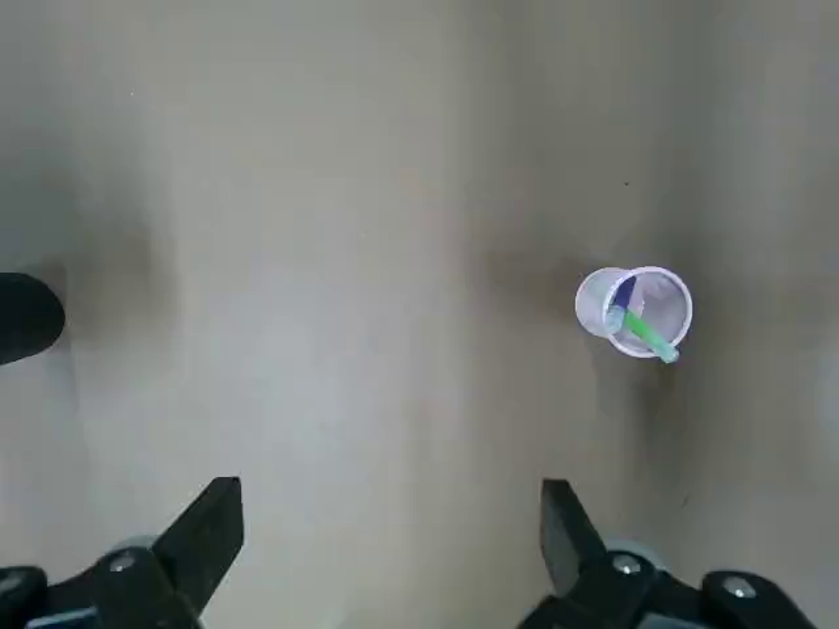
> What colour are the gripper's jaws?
The gripper's jaws are black.
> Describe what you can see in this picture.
A pale cup holding a couple of pen-like items stands on a plain, light greyish surface, with black gripper jaws at the bottom and a dark rounded object at the left edge.
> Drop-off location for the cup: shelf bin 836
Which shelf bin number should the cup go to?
Bin 836
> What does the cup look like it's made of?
Probably plastic
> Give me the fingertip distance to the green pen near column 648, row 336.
41.1 cm in a straight line.
